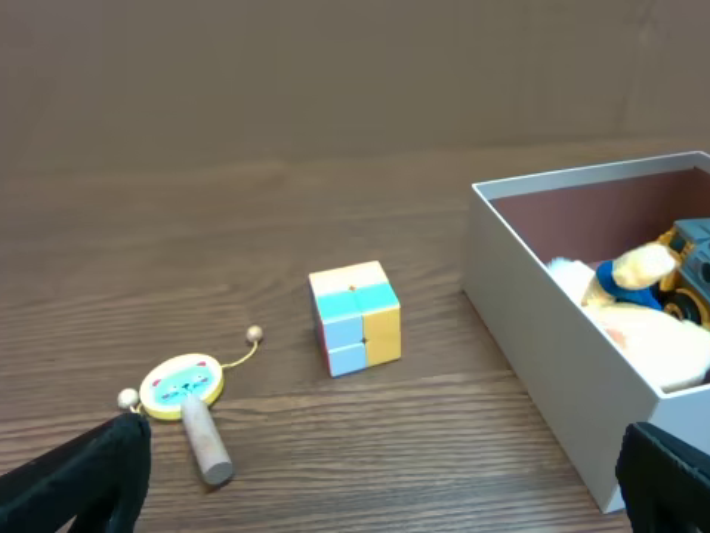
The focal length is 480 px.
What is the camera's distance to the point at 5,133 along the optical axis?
22.63 inches

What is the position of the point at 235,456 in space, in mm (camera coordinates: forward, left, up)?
(274, 66, -107)

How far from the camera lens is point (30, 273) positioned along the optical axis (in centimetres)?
44.2

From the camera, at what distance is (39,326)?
0.382 meters

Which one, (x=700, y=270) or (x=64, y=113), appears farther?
(x=64, y=113)

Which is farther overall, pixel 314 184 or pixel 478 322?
pixel 314 184

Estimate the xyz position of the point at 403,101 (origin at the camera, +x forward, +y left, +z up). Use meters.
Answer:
(0.568, -0.058, 0.196)

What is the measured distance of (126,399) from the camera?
11.93 inches

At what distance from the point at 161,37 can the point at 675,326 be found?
0.541 m

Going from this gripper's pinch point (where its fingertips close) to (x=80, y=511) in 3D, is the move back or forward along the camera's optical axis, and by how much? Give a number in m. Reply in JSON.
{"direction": "back", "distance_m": 0.017}

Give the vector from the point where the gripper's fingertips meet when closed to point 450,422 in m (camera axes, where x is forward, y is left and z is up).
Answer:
(0.184, -0.050, -0.058)

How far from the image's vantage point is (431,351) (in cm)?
32.6

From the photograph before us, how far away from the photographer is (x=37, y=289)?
0.420m

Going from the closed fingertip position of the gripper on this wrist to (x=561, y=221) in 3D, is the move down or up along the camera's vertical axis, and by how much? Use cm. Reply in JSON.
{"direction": "up", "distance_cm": 6.9}

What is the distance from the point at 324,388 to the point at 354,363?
2.5cm

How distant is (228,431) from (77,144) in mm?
456

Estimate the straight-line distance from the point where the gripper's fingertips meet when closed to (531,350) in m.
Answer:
0.205

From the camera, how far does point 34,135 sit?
57.7 centimetres

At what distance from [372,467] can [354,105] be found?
0.429m

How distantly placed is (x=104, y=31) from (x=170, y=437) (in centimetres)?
43.9

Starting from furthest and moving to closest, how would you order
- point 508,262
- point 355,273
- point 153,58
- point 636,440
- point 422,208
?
point 153,58 → point 422,208 → point 355,273 → point 508,262 → point 636,440

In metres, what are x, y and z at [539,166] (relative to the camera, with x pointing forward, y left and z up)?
(0.544, -0.214, 0.116)

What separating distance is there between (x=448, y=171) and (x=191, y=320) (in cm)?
32.8

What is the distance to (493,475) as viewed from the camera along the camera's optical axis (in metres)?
0.249

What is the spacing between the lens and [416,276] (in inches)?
15.55

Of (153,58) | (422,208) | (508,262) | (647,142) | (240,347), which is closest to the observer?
(508,262)

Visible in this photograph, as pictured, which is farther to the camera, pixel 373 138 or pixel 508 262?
pixel 373 138
